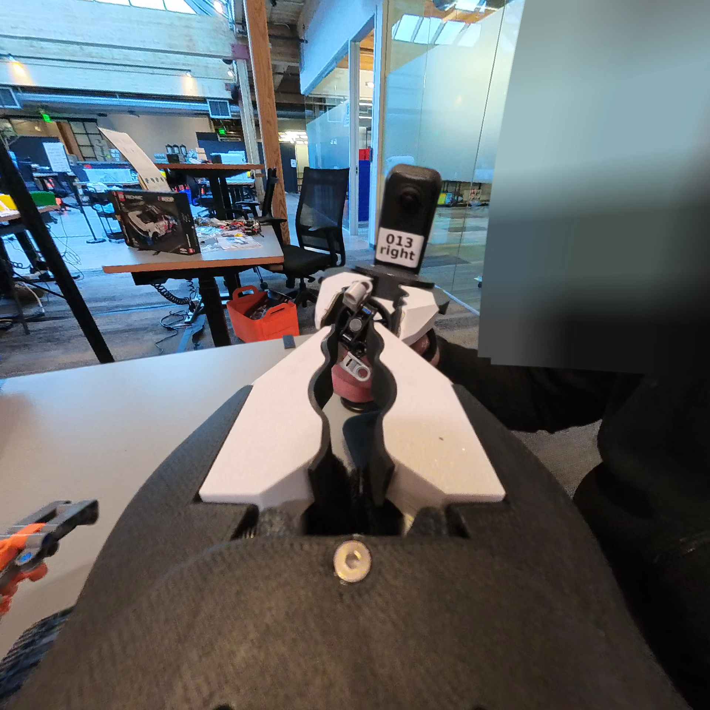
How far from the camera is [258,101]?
3048mm

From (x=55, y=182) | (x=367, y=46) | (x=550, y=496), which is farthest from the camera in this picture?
(x=55, y=182)

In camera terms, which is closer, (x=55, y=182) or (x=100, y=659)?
(x=100, y=659)

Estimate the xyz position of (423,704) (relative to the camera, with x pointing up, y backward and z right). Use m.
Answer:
(-0.043, -0.036, 0.008)

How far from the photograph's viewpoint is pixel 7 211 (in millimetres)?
2345

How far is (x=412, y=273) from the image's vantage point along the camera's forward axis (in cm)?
27.8

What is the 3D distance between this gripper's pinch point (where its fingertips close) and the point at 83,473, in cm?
33.9

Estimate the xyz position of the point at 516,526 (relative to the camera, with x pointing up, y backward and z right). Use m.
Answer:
(-0.033, -0.058, 0.031)

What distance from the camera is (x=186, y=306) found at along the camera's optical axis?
2.520 metres

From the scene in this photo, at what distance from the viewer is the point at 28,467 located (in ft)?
1.002

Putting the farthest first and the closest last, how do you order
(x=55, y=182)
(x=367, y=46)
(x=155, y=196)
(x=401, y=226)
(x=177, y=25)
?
1. (x=177, y=25)
2. (x=55, y=182)
3. (x=367, y=46)
4. (x=155, y=196)
5. (x=401, y=226)

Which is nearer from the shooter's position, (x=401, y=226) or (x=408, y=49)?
(x=401, y=226)

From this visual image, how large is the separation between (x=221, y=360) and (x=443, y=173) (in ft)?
9.234

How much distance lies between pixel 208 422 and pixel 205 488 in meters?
0.021

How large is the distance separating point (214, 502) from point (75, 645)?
0.025 metres

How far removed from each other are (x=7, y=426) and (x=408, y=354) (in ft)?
1.648

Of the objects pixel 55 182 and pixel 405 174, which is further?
pixel 55 182

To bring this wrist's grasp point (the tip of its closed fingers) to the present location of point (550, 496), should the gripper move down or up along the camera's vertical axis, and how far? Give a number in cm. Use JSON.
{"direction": "down", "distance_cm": 4.5}

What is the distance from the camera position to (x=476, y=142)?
7.132 feet

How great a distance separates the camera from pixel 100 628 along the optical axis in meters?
0.045

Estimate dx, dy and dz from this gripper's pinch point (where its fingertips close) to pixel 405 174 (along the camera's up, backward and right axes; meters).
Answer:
(0.124, -0.078, 0.039)

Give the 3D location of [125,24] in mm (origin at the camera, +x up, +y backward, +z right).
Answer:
(5035, -4544, -3506)

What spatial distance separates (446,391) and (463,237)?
414.7cm

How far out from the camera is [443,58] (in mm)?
2358

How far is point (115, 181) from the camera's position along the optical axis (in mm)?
4576

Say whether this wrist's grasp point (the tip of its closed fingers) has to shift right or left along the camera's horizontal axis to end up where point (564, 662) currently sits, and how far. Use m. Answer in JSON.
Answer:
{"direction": "right", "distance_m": 0.028}

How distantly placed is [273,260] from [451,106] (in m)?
2.113
